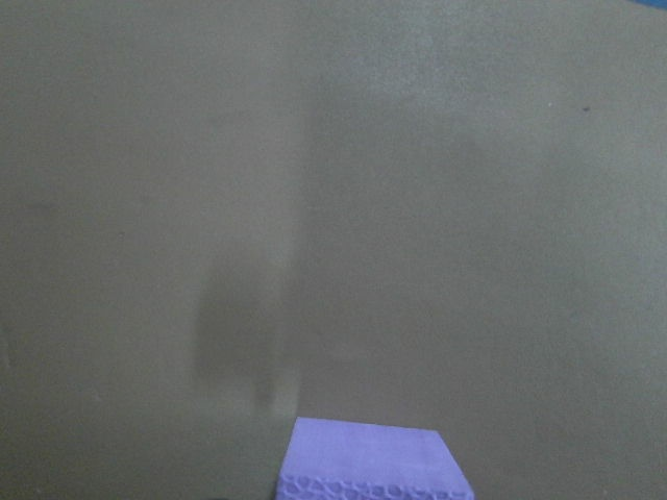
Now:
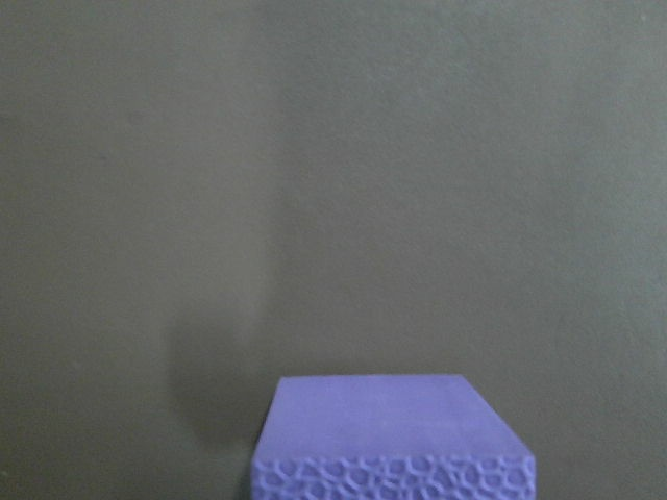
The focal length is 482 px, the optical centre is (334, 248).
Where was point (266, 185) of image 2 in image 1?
[243, 242]
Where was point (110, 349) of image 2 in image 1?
[118, 382]
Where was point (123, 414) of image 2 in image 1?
[129, 436]
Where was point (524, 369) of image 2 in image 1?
[463, 388]
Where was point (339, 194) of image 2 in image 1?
[303, 247]
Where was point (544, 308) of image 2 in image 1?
[478, 336]
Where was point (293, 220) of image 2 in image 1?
[266, 269]
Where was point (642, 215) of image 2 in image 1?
[556, 255]
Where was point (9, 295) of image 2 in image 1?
[36, 339]
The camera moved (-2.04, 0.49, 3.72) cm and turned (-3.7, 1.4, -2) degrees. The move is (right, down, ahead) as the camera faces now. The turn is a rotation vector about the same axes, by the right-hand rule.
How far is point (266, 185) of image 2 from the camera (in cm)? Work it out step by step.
Match in image 1: (243, 242)
Lens distortion: small
Corrected for the turn = (243, 242) rotated by (3.7, -1.4, 2) degrees = (231, 207)
Parallax in x = 231 - 266 = -35 px
Pixels from centre = 231 - 334 = -103 px
Depth = (focal length · move right - pixels from centre · move ahead) / parallax = (482 · (-2.04) - (-103) · 3.72) / (-35) = (-983.28 - (-383.16)) / (-35) = -600.12 / (-35) = 17.1 cm
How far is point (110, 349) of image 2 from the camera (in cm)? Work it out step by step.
Match in image 1: (118, 382)
Lens distortion: small
Corrected for the turn = (118, 382) rotated by (3.7, -1.4, 2) degrees = (103, 343)
Parallax in x = 103 - 110 = -7 px, too small to triangulate
Depth ≈ 17.4 cm
